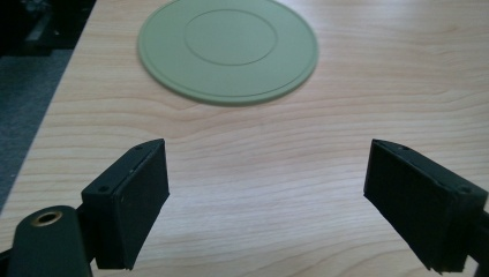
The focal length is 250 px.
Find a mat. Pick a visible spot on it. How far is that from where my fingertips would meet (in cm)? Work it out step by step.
Where the fingertips would meet: at (265, 155), depth: about 11.4 cm
Mat: at (227, 49), depth: about 21.3 cm
Forward = object depth - fingertip depth = 21.3 - 11.4 = 9.9 cm
Right of the fingertips: about -2.4 cm
Down from the fingertips: about -8.4 cm
Straight-line distance = sqrt(forward^2 + right^2 + down^2) = sqrt(9.9^2 + (-2.4)^2 + (-8.4)^2) = 13.2 cm
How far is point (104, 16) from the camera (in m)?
0.234
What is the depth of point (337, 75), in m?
0.211
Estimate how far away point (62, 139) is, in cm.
16.0
